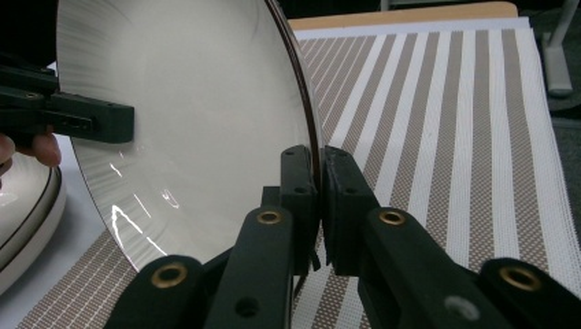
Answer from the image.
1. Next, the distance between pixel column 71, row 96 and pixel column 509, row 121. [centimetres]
Approx. 28.5 centimetres
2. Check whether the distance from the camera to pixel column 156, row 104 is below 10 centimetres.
No
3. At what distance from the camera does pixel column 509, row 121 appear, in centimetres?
Approx. 21.3 centimetres
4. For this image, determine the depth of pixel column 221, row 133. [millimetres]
Approx. 156 millimetres
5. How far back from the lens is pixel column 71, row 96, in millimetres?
Approx. 167 millimetres
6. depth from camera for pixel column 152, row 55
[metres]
Approx. 0.165 metres
